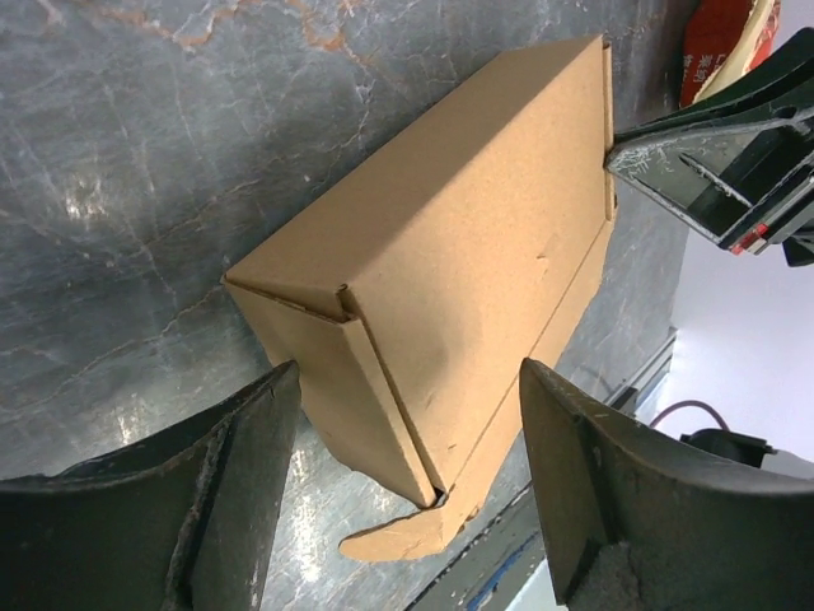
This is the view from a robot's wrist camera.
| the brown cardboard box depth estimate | 127 mm |
